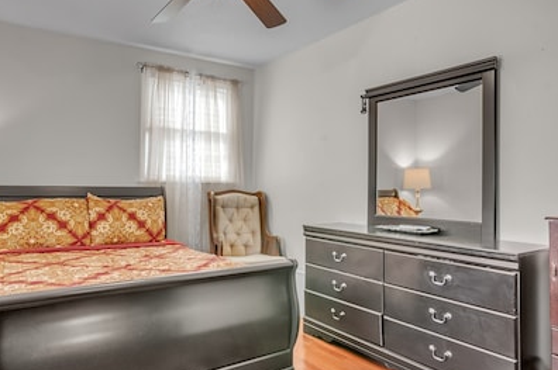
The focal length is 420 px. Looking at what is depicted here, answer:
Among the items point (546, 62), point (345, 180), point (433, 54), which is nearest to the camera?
point (546, 62)

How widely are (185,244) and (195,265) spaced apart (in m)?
1.90

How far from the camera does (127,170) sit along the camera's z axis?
417cm

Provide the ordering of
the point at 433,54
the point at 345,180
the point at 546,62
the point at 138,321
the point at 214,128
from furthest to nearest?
1. the point at 214,128
2. the point at 345,180
3. the point at 433,54
4. the point at 546,62
5. the point at 138,321

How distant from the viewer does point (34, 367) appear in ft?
5.49

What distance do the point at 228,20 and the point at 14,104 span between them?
2022mm

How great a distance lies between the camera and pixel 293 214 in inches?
174

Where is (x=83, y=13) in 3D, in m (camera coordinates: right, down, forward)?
(-1.60, -1.40, 3.39)

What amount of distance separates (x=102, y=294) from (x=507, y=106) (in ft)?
8.36

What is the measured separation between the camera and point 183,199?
14.5 ft

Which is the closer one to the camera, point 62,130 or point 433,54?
point 433,54

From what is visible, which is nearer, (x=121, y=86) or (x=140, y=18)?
(x=140, y=18)

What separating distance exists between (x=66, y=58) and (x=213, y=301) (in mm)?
2943

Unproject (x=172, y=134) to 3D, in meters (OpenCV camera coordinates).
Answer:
(-1.12, -0.53, 4.38)

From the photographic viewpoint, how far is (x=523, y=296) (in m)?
2.30

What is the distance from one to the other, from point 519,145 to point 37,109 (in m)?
3.81

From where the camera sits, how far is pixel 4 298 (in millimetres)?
1582

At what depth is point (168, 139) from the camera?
171 inches

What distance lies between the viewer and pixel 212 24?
3.68 metres

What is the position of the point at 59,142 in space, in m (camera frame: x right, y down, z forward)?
(-2.04, -0.39, 3.83)

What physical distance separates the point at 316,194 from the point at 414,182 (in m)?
1.17

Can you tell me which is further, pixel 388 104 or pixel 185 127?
pixel 185 127

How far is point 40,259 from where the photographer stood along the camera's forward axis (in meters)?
2.84
